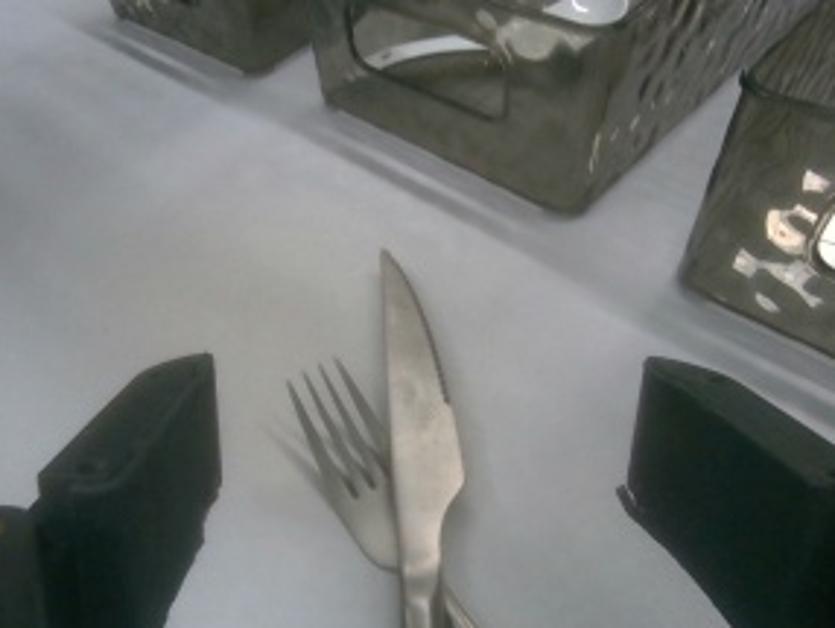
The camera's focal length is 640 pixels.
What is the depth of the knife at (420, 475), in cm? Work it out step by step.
Real size ≈ 1.9 cm
Endpoints: (395, 477), (462, 473)
Size in the image = √((462 − 395)² + (477 − 473)²) = 67 px
Depth = focal length × real size / size in the image = 640 × 1.9 / 67 = 18.1 cm
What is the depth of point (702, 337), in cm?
21.1
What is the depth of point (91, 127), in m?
0.332
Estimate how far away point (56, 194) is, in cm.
29.9
